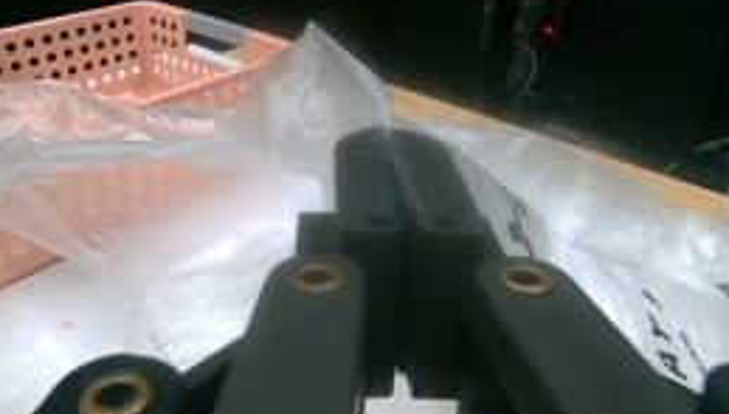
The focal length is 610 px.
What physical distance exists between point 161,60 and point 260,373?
543 millimetres

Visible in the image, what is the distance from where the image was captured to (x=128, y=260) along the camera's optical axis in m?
0.351

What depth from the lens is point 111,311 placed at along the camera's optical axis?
1.043 ft

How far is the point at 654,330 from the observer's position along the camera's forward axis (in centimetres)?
30.1

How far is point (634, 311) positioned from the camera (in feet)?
1.011

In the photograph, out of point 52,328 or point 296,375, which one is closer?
point 296,375

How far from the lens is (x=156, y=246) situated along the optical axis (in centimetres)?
35.9

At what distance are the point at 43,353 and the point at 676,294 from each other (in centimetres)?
31.5

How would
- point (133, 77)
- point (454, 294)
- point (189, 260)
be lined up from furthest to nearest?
point (133, 77), point (189, 260), point (454, 294)

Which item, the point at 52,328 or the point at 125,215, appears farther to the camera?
the point at 125,215

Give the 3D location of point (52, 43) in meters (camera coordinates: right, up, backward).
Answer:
(-0.261, 0.136, -0.490)

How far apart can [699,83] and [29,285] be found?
1.669m

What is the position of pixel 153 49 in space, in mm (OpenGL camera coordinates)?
(-196, 146, -550)

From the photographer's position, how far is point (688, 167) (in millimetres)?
1688

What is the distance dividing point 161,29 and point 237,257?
28.2 cm

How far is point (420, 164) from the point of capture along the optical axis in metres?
0.102

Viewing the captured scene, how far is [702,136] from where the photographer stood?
5.338 feet

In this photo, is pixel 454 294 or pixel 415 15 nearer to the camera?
pixel 454 294

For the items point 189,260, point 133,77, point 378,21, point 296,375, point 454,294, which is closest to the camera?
point 296,375

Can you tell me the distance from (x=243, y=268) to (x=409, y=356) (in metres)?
0.271

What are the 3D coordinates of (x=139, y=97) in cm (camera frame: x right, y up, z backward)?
(-20.7, 10.1, -54.9)

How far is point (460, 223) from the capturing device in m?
0.083
